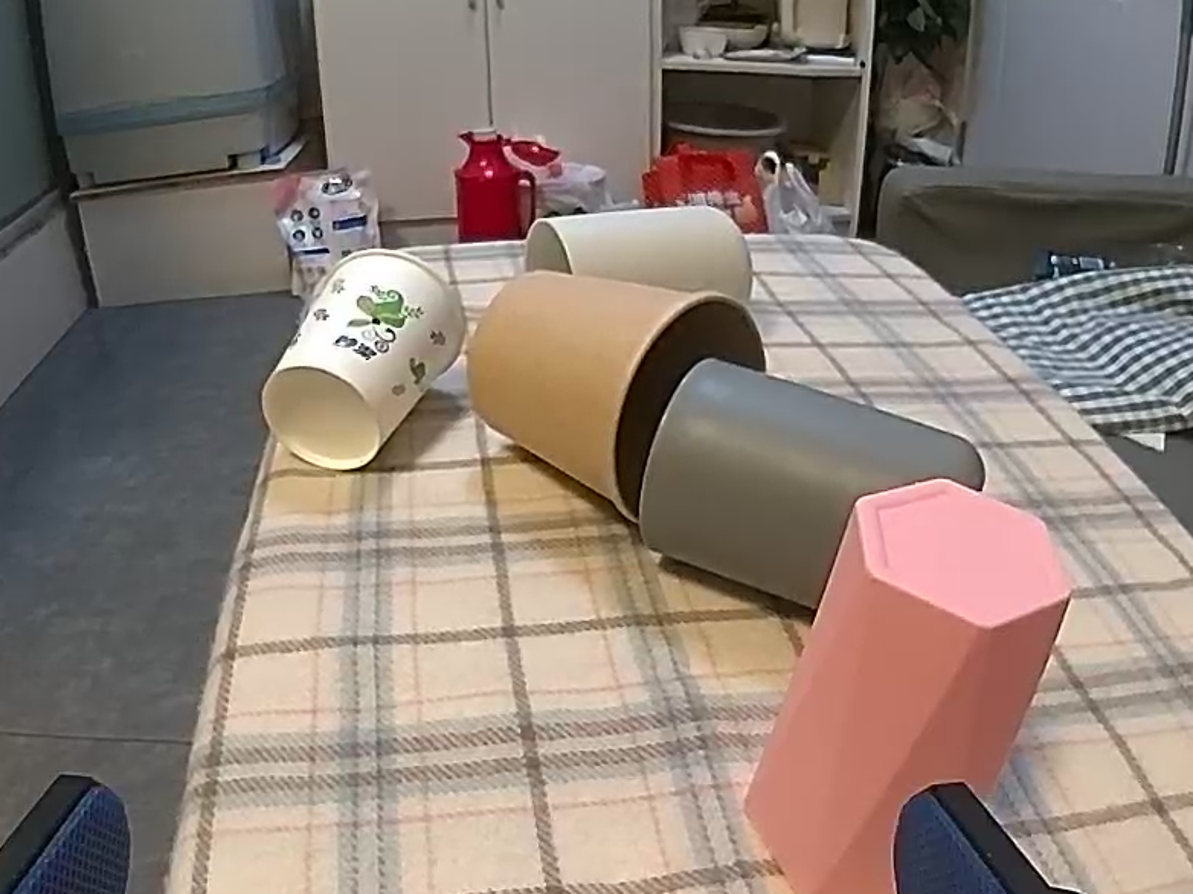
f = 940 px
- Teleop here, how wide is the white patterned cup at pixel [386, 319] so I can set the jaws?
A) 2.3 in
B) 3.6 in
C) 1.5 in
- A
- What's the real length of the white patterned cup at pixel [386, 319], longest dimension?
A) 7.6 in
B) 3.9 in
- B
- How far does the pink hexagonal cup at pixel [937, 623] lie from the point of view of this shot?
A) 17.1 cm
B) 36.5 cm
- A
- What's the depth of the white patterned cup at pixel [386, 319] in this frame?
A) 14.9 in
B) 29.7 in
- A
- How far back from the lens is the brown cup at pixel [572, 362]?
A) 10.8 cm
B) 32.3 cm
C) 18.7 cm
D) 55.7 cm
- B
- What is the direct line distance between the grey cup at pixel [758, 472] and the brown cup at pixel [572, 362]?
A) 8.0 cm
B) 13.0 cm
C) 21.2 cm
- A
